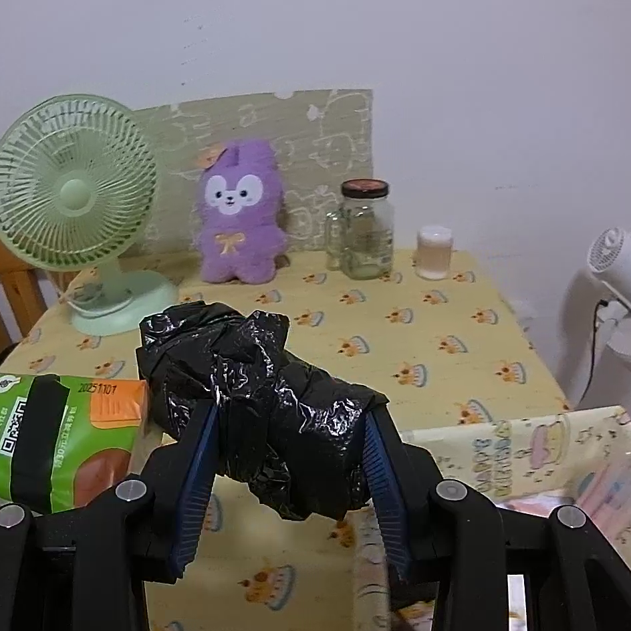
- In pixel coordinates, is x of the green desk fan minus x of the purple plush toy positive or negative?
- Negative.
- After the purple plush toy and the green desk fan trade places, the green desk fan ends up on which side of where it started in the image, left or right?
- Right.
